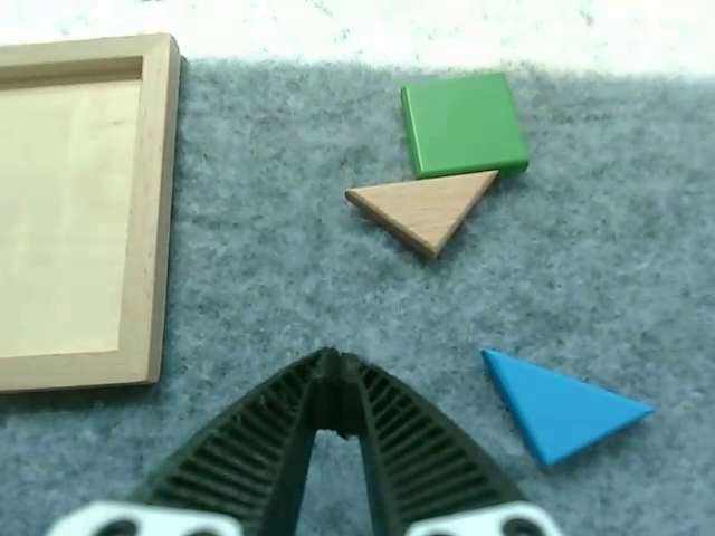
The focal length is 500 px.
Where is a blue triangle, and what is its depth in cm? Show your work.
Location: (562, 413)
Endpoints: (538, 460), (568, 378)
Apparent span = sqrt((568 - 538)^2 + (460 - 378)^2) = 87 px
Physical span ≈ 2.4 cm
Distance = focal length * physical span / apparent span = 500 * 2.4 / 87 = 13.8 cm
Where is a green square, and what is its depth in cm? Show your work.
Location: (463, 122)
Endpoints: (408, 133), (517, 120)
Apparent span = sqrt((517 - 408)^2 + (133 - 120)^2) = 110 px
Physical span ≈ 3.5 cm
Distance = focal length * physical span / apparent span = 500 * 3.5 / 110 = 15.9 cm
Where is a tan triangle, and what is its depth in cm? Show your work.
Location: (422, 211)
Endpoints: (420, 180), (430, 257)
Apparent span = sqrt((430 - 420)^2 + (257 - 180)^2) = 78 px
Physical span ≈ 2.4 cm
Distance = focal length * physical span / apparent span = 500 * 2.4 / 78 = 15.4 cm
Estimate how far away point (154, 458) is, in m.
0.145
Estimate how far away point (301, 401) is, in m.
0.107
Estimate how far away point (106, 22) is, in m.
0.191
